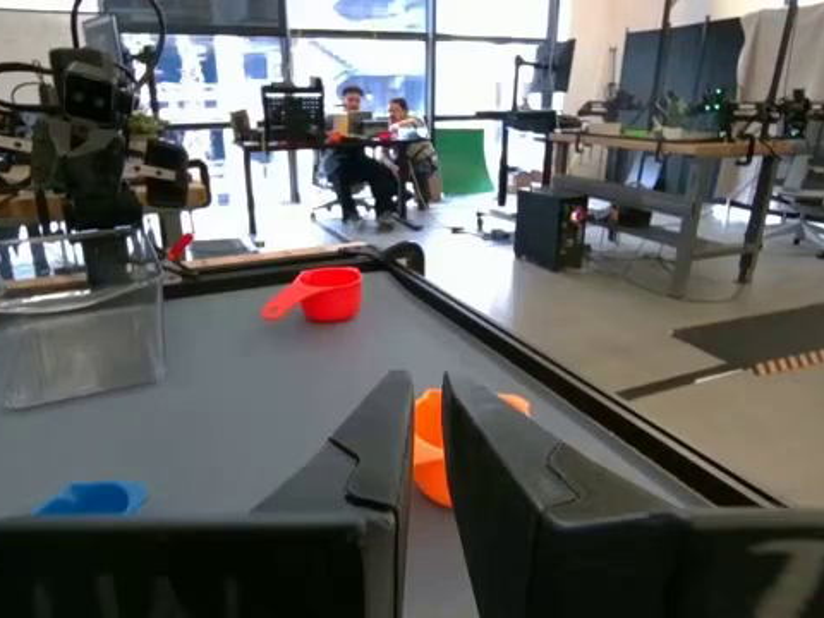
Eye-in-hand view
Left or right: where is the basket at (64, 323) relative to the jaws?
left

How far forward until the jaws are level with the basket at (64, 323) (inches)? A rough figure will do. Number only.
13

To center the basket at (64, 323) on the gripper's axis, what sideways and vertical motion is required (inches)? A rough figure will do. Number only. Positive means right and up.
[-11, -4]

